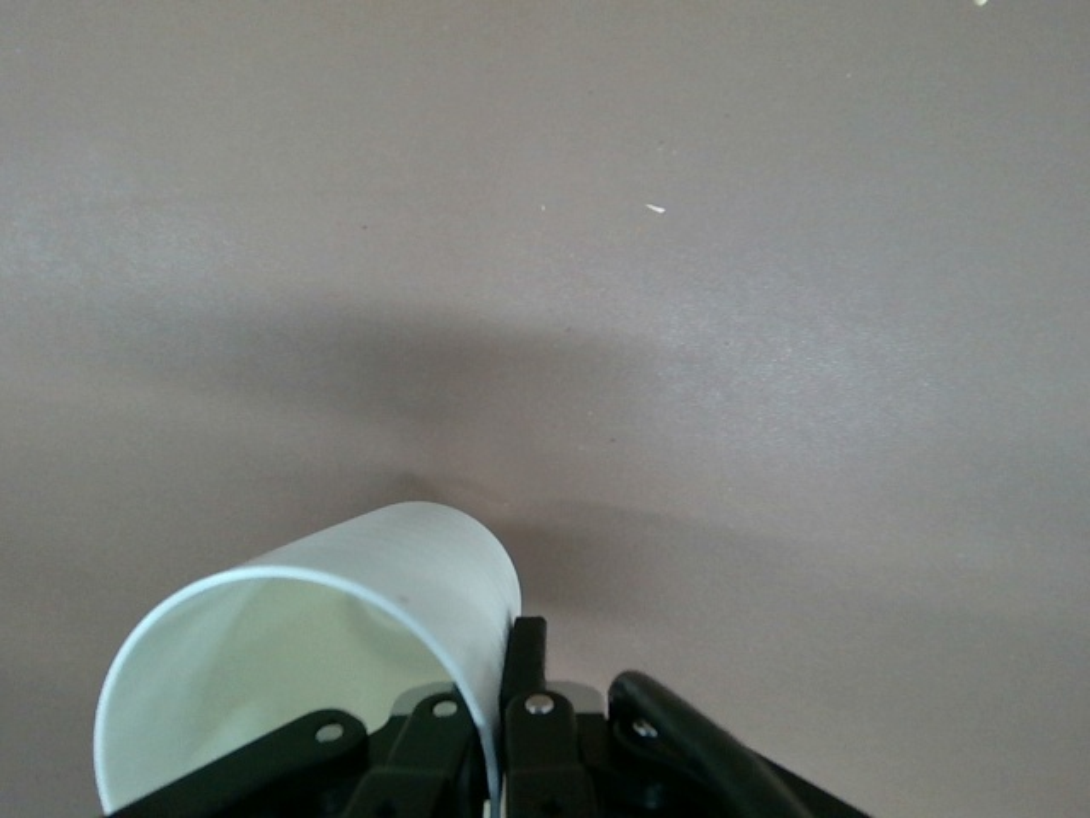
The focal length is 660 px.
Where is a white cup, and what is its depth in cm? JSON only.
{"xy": [395, 600], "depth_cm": 11.9}
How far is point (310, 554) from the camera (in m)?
0.13
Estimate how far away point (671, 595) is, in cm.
23.8
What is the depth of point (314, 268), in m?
0.24
